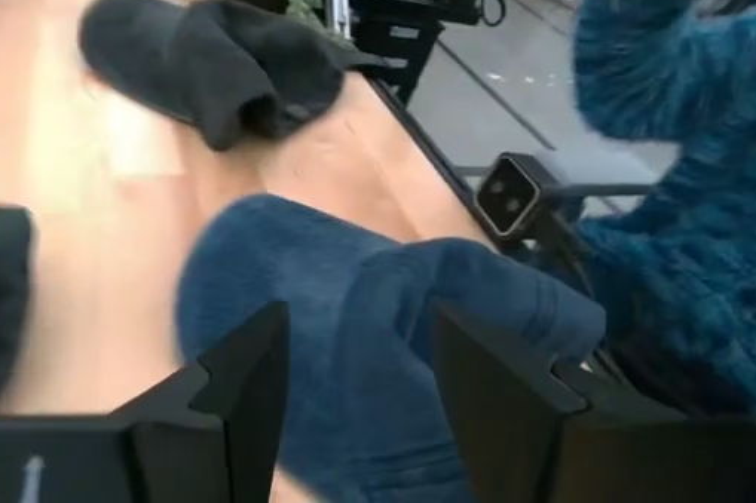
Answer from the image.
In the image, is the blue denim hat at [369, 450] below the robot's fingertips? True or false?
true

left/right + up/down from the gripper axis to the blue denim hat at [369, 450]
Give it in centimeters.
0.8 right / 7.8 down

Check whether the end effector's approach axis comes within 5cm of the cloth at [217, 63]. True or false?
false

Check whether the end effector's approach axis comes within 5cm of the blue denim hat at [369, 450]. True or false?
false

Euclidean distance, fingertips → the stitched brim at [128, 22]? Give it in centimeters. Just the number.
36.7

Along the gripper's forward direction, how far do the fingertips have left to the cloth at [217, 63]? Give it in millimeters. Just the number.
275

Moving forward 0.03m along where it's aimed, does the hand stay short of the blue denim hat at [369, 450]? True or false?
true

